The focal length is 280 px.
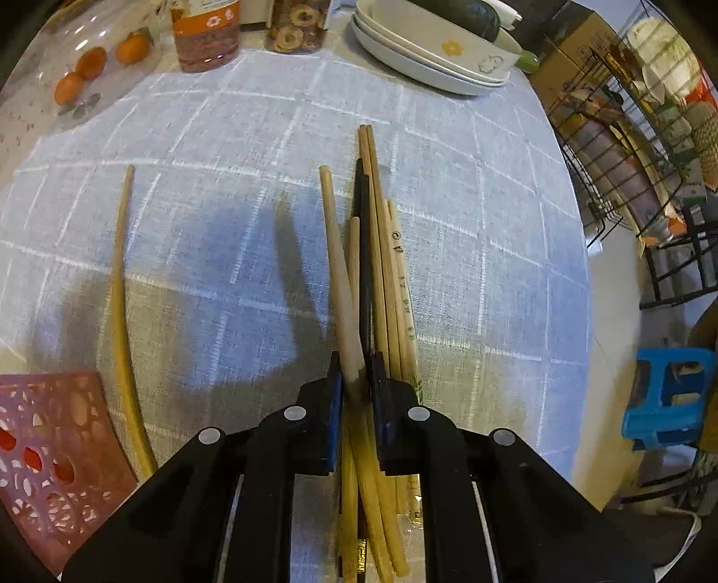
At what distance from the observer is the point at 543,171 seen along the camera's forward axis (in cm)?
21.5

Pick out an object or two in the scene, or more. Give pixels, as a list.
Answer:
- pink perforated basket (53, 449)
- single yellowish chopstick (120, 291)

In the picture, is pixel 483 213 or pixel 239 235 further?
pixel 483 213

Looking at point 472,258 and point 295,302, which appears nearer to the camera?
point 295,302

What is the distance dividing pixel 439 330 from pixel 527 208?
0.140m

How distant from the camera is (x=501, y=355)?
0.155m

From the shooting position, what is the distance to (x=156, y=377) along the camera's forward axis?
104mm

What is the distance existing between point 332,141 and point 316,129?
0.048 ft

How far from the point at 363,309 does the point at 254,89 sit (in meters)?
0.179

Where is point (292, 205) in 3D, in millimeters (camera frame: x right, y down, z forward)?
(-36, -48, 141)

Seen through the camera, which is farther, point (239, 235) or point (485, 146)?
point (485, 146)

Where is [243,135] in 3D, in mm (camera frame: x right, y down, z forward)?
(-72, -99, 142)

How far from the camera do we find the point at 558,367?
168mm

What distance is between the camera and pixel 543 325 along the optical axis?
17.1 cm

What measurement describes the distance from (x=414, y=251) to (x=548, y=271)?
0.408ft

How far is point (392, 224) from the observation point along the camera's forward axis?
0.151 metres

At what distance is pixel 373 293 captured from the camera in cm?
14.0

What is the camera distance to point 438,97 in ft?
0.652
